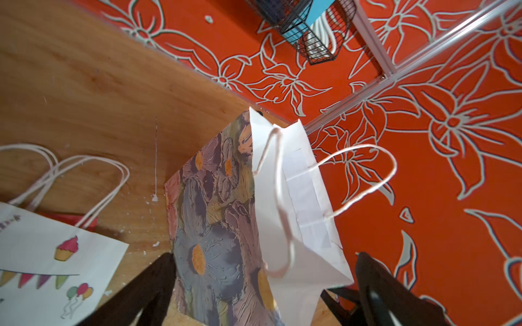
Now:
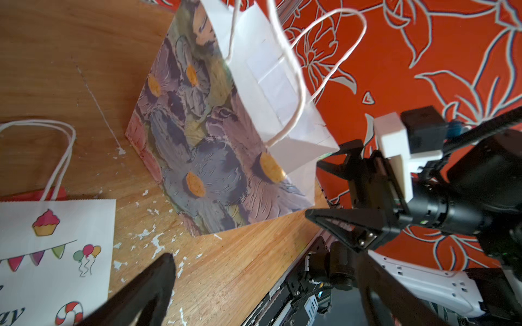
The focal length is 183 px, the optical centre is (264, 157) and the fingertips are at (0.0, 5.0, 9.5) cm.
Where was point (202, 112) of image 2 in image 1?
[226, 198]
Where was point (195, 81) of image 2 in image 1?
[229, 172]
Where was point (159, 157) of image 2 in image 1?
[180, 217]
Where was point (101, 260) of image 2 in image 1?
[86, 305]
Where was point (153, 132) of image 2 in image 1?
[184, 194]
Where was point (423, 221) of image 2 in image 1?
out of view
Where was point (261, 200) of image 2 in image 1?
[251, 314]
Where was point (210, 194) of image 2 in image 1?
[208, 277]
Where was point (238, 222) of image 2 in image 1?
[223, 324]
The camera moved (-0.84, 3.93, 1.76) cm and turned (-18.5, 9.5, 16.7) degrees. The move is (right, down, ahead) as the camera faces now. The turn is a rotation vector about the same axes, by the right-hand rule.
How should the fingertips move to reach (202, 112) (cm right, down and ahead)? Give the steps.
Match in image 1: (226, 198)
Lens distortion: small, but non-square pixels can throw off triangulation
Depth ≈ 18.1 cm
Right of the camera ≈ -6.1 cm
Down from the camera ≈ -4.2 cm
From the fingertips = (right, down, depth) − fingertips = (-6.1, -4.2, 18.1) − (0.0, 5.0, 9.5) = (-6.1, -9.2, 8.6) cm
If I closed now, would that point be between the fingertips? no
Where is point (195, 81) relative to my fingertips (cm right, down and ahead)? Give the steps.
Match in image 1: (229, 172)
Lens distortion: small, but non-square pixels can throw off triangulation
Depth ≈ 17.1 cm
Right of the camera ≈ -6.4 cm
Down from the camera ≈ -6.7 cm
From the fingertips = (right, down, depth) − fingertips = (-6.4, -6.7, 17.1) − (0.0, 5.0, 9.5) = (-6.4, -11.7, 7.6) cm
If I closed now, would that point be between the fingertips? no
